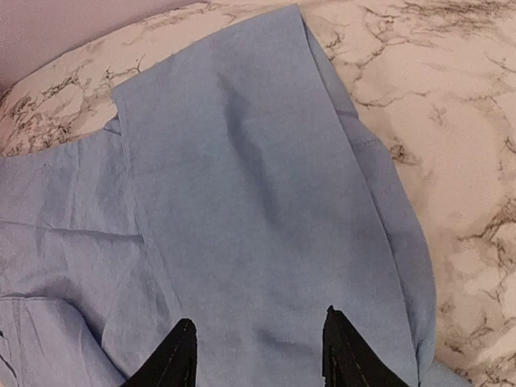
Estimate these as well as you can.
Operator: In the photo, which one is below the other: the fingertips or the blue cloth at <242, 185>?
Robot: the fingertips
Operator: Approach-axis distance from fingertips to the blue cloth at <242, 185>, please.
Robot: 96 millimeters
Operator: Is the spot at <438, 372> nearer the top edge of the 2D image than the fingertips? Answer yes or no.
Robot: no
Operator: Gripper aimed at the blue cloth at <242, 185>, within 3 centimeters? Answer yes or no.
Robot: yes
